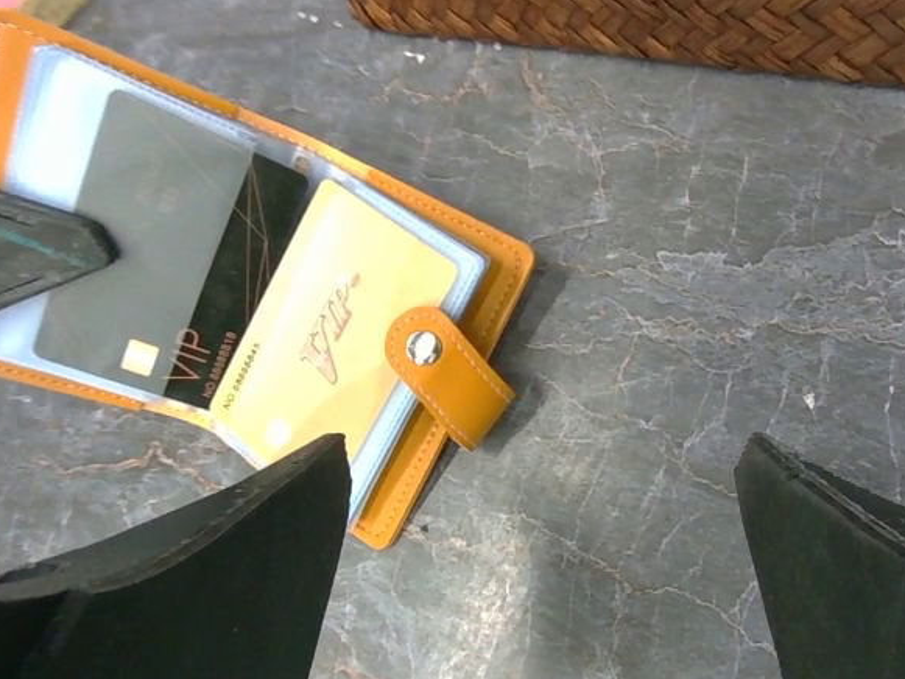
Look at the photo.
Prompt: Work out how far left or right the pale grey credit card @ (165, 173) is from the claw. Tell me briefly.
Response: Best guess: 10.5 cm left.

Prompt: Is the card holder @ (454, 383) within a radius of 2 cm around the gripper fingertips? Return a boolean.
Response: false

Prompt: Tell me the sideways offset of the gold card @ (307, 383) relative to the end effector. Tell me briefly.
Response: About 7.1 cm left.

